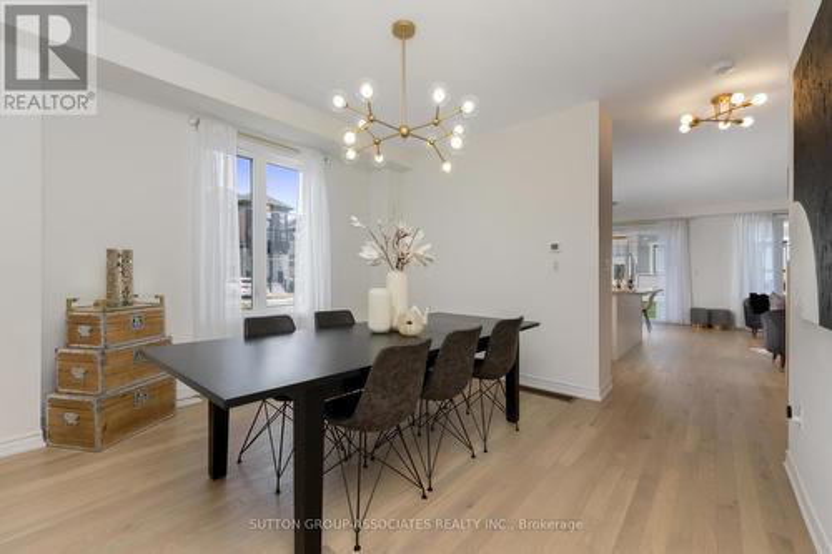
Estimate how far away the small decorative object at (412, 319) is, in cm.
248.8
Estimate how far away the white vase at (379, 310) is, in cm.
257.0
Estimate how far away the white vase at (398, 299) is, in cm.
266.2
